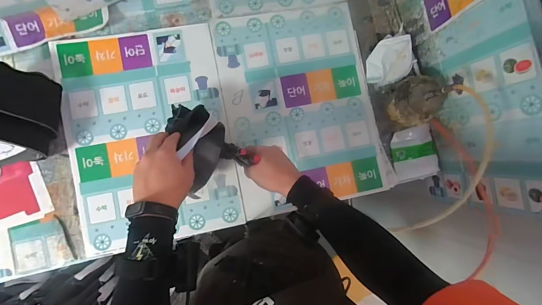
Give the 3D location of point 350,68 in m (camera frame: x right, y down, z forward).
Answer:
(0.221, -0.233, 0.795)

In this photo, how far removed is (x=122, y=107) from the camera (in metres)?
0.725

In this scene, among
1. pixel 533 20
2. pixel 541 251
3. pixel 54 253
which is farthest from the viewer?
pixel 54 253

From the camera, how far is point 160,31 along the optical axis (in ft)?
2.445

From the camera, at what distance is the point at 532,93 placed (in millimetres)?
540

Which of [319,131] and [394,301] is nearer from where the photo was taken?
[394,301]

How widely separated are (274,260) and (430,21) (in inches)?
27.72

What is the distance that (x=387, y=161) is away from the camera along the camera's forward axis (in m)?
0.794

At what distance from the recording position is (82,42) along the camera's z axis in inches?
28.26

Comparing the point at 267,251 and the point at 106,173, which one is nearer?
the point at 267,251

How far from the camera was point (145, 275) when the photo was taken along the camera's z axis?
0.369 metres

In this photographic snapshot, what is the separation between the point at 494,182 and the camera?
0.647 metres

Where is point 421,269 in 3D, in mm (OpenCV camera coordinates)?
(225, 175, 428)

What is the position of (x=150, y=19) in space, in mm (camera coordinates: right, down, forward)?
(-315, -349, 755)

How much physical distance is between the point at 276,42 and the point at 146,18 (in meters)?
0.349

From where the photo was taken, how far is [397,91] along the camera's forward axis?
71.9 cm

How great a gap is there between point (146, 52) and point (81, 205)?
41.5 centimetres

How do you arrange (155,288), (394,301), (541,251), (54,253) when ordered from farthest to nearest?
(54,253) → (541,251) → (394,301) → (155,288)

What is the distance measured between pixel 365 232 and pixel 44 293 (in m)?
1.066

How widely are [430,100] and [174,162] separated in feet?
1.950

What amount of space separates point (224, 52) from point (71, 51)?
0.374 metres

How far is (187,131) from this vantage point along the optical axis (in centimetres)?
54.0

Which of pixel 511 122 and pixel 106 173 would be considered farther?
pixel 106 173
